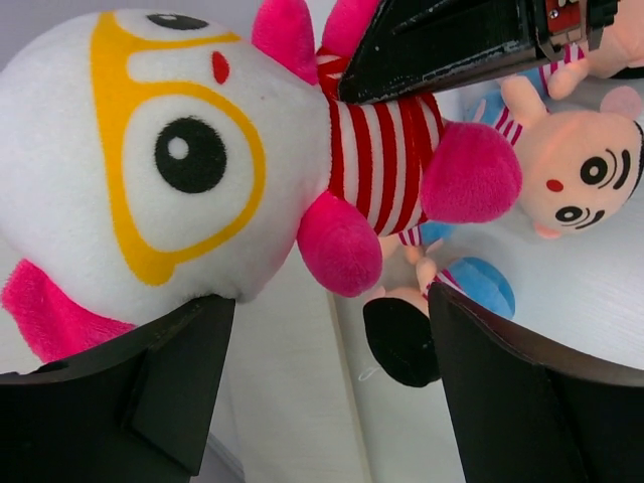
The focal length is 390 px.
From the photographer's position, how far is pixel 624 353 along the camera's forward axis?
1.288ft

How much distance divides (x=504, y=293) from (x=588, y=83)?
9.40 inches

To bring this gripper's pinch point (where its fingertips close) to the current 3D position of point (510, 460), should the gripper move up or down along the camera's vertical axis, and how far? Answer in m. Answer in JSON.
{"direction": "down", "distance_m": 0.026}

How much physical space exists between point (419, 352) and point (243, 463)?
34.1cm

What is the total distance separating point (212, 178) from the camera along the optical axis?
0.121 metres

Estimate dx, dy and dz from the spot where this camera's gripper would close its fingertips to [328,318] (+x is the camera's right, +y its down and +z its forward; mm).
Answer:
(1, 78, 351)

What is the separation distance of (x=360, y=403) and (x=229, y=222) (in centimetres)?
48.2

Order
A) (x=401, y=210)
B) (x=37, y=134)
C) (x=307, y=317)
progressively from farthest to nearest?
(x=307, y=317) > (x=401, y=210) > (x=37, y=134)

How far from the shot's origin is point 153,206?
11.6 cm

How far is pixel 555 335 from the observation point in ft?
1.390

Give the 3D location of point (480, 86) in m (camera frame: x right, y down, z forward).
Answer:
(0.172, -0.175, 0.438)

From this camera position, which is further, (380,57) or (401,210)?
(401,210)

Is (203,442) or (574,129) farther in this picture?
(574,129)

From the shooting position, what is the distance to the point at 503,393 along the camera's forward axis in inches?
3.26

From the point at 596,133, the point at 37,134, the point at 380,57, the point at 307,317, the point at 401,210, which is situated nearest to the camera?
the point at 37,134

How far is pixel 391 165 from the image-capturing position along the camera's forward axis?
163mm

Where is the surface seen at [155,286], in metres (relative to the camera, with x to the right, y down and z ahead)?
(-0.055, 0.014, 0.124)

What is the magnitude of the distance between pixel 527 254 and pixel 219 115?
414 millimetres

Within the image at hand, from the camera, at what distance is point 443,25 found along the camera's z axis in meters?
0.138

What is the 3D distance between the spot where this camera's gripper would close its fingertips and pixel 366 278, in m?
0.016

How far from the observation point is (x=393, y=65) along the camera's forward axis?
5.95 inches

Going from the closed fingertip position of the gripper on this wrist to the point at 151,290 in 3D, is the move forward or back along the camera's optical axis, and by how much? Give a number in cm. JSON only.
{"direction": "back", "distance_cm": 2.5}

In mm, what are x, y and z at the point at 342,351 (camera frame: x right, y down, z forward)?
(20, 139, 500)

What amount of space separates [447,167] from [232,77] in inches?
3.55

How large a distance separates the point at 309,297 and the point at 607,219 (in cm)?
34.6

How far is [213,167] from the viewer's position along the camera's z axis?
0.121 metres

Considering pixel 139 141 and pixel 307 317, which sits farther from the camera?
pixel 307 317
